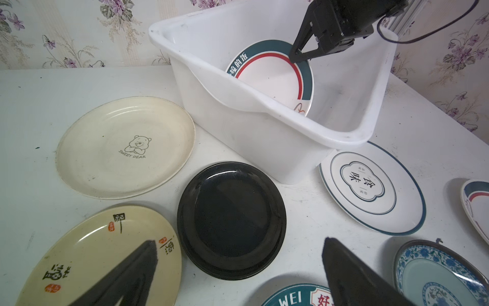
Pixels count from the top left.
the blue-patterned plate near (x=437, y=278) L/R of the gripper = right
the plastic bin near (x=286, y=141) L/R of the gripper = right
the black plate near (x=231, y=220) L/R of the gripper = left
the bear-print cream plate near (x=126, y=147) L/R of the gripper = left
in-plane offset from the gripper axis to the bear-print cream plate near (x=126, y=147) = left: 19.7 cm / down: 4.1 cm
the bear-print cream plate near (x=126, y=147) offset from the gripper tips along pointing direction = 21.2 cm
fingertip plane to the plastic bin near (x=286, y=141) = 12.4 cm
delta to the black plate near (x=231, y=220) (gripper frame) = left: 1.1 cm / down: 10.4 cm / forward: 11.6 cm
